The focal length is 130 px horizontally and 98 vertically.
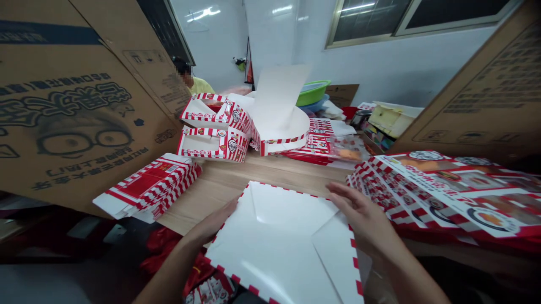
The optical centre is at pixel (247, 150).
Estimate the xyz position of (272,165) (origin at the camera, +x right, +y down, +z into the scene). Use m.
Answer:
(0.106, 0.083, 0.572)

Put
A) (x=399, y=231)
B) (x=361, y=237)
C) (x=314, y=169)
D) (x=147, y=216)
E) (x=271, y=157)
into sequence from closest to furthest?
(x=361, y=237)
(x=399, y=231)
(x=147, y=216)
(x=314, y=169)
(x=271, y=157)

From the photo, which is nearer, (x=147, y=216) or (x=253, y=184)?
(x=253, y=184)

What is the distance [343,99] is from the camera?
5.532 ft

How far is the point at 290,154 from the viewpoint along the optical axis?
579mm

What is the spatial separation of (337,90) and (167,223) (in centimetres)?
220.1

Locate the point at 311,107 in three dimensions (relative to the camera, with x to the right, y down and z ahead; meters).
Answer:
(0.382, -0.350, 0.799)

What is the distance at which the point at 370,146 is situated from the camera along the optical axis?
0.582 m

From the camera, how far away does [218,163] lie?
632 mm

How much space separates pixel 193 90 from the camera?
140.8 cm

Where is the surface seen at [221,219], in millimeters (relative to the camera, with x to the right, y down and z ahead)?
(-52, 181, 264)

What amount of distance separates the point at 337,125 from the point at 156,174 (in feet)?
2.887

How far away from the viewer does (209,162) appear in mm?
652

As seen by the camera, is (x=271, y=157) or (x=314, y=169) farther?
(x=271, y=157)

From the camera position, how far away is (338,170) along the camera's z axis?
512 millimetres

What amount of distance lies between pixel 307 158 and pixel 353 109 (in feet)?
2.115

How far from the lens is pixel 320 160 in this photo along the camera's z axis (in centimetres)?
55.0

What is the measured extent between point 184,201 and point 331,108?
978 mm

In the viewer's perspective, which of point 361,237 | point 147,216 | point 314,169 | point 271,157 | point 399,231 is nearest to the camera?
point 361,237

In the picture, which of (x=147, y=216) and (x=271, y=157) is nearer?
(x=147, y=216)

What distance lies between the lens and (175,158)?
0.519m

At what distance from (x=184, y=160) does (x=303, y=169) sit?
0.462 metres

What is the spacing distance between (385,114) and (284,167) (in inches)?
16.66
